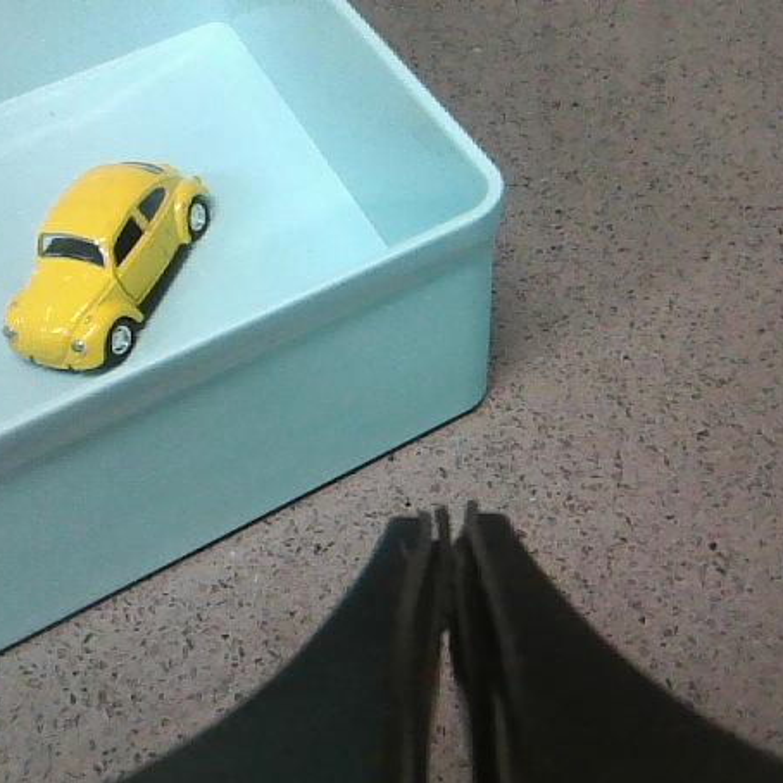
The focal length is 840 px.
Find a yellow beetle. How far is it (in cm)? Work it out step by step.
Position in the image: (121, 223)
Edge pixels: (40, 362), (162, 164)
Apparent span = sqrt((162 - 40)**2 + (362 - 164)**2) = 233 px
Actual span ~ 9.5 cm
Distance = focal length * actual span / apparent span = 840 * 9.5 / 233 = 34.2 cm
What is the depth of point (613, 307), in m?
0.330
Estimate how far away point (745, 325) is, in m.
0.318
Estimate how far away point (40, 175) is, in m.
0.410
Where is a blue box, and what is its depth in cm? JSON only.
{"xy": [316, 335], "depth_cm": 22.8}
